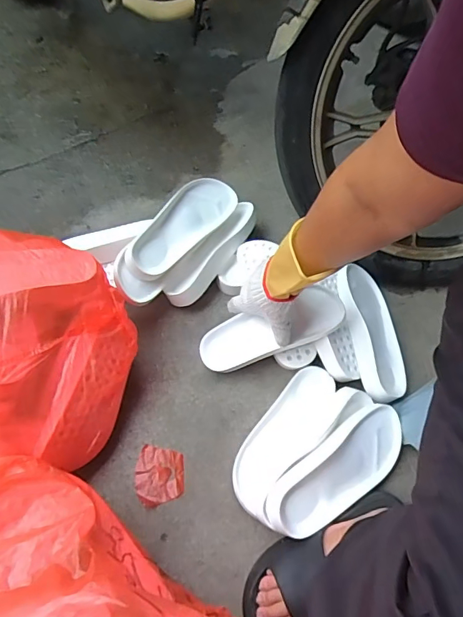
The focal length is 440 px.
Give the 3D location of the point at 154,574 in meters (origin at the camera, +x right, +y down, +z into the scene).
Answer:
(-0.092, 0.325, 0.557)

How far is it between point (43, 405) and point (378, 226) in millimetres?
549

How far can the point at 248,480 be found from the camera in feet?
2.065

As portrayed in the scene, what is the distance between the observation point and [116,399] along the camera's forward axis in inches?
27.19

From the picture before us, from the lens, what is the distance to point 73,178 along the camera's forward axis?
0.982m

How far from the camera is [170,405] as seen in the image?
2.432 feet

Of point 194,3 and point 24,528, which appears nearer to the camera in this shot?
point 24,528

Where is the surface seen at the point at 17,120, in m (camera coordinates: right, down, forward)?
(-0.501, -0.445, 1.069)

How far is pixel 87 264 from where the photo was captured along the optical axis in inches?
26.68

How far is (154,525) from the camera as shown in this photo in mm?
660

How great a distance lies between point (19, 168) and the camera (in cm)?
99.7

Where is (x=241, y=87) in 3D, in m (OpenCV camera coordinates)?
(0.028, -0.575, 1.140)

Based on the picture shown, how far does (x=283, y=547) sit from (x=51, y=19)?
4.716 ft

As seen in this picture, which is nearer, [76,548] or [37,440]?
[76,548]

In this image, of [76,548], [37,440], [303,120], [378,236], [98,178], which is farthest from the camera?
[98,178]

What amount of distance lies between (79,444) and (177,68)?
3.199 feet

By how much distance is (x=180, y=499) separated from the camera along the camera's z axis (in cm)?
67.6

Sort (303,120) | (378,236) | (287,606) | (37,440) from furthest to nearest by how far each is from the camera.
1. (303,120)
2. (37,440)
3. (287,606)
4. (378,236)

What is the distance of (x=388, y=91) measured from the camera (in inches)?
28.27

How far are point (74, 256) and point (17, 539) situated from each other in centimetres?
37.7

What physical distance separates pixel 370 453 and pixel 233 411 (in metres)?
0.222

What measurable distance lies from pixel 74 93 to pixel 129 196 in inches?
14.77

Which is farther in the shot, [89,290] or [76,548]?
[89,290]
